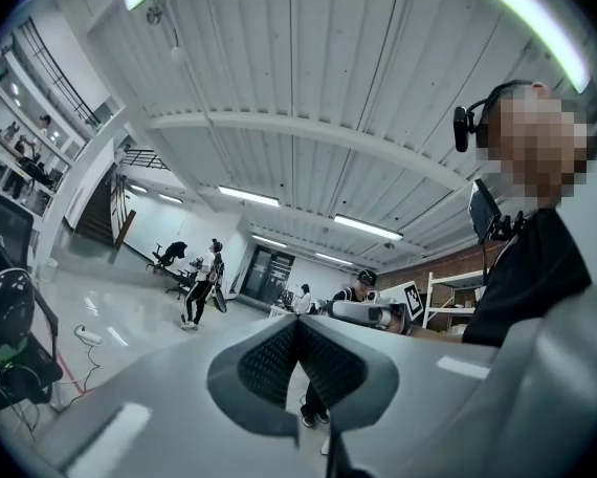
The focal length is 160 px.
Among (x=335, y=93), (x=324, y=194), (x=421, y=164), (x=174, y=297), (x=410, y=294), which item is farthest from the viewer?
(x=174, y=297)

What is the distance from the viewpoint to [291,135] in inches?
69.24

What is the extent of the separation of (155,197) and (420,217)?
26.420 ft

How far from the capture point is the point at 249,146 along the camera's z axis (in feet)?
6.87

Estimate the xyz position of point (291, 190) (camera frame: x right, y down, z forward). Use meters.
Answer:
(-0.126, -0.911, 2.882)

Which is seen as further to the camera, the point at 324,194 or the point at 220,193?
the point at 220,193

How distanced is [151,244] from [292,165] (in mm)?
5480

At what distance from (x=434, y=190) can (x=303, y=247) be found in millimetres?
3894

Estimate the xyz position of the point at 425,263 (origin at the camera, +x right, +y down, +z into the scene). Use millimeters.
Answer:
(2905, 575, 3063)

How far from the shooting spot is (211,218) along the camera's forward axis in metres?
4.66

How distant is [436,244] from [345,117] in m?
3.30

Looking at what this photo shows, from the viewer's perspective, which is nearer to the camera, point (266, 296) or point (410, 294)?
point (410, 294)

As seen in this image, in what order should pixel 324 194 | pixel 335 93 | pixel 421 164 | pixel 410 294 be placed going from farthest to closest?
pixel 324 194
pixel 421 164
pixel 335 93
pixel 410 294

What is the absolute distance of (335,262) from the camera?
201.56 inches

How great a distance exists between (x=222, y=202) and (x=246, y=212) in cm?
77.6

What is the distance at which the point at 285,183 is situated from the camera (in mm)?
2756

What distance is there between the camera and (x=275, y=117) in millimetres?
1490

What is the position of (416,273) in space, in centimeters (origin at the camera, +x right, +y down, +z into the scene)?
(284.0, 83.2, 330.1)

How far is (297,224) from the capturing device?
4282 millimetres

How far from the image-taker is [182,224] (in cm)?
453.6

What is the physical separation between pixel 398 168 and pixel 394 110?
2.457 ft

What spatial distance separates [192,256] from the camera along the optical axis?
13.967ft

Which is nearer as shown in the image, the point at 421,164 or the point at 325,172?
the point at 421,164
